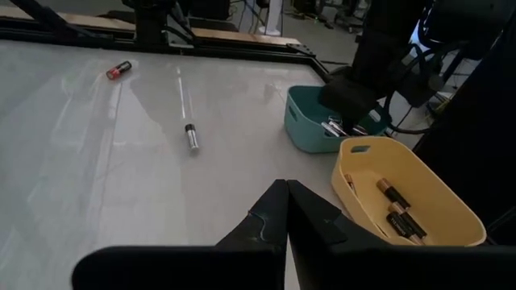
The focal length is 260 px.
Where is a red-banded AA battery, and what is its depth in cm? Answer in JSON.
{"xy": [114, 73], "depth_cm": 42.8}
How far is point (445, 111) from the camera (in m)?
1.426
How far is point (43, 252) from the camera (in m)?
0.218
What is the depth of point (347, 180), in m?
0.344
